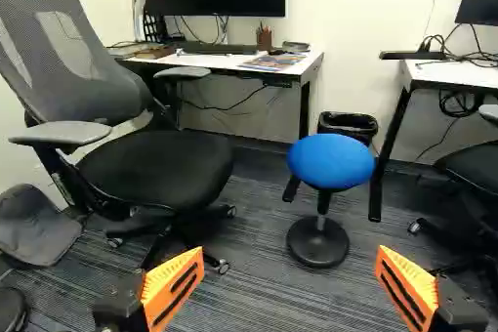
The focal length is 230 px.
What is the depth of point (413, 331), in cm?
13.1
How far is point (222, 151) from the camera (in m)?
0.943
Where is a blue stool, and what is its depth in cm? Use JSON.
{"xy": [334, 163], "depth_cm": 78.4}
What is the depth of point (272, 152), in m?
1.970
